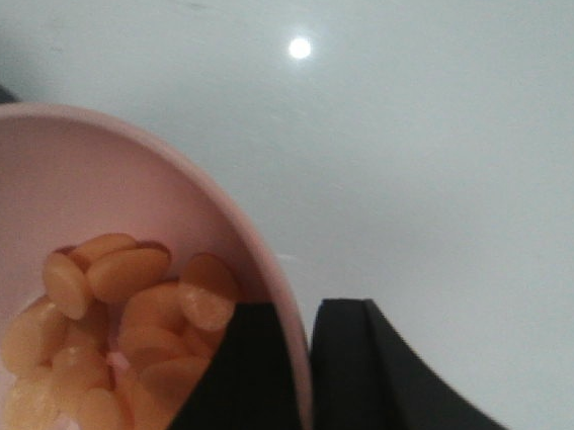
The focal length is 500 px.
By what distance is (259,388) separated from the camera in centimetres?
8.5

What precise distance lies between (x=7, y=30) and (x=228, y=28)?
14.5 centimetres

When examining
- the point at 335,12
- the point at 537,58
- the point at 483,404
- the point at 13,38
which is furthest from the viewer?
the point at 13,38

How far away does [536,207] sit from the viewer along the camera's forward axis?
25.0cm

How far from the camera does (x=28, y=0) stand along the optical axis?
321 millimetres

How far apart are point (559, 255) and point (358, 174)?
0.105 meters

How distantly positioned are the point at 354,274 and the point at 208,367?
170 millimetres

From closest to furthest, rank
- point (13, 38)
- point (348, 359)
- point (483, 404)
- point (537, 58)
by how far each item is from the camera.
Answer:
point (348, 359)
point (483, 404)
point (537, 58)
point (13, 38)

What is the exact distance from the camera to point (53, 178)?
5.55 inches

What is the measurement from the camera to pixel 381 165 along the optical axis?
0.266m

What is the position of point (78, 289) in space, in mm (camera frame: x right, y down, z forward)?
(-64, 23, 155)

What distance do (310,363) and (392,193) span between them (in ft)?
0.581

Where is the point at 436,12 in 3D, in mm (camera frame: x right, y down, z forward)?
(84, -113, 276)

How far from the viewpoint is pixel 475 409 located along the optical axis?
7.6 centimetres

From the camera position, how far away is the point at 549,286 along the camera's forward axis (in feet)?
0.794

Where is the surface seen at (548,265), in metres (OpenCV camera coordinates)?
(0.127, 0.025, 0.244)

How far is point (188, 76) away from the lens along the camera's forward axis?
0.295 metres

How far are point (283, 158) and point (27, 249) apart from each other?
0.491ft

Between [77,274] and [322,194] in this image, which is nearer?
[77,274]

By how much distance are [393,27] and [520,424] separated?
0.213 meters

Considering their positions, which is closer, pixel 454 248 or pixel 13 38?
pixel 454 248

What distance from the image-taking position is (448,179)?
0.849 ft

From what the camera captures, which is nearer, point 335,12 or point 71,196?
point 71,196
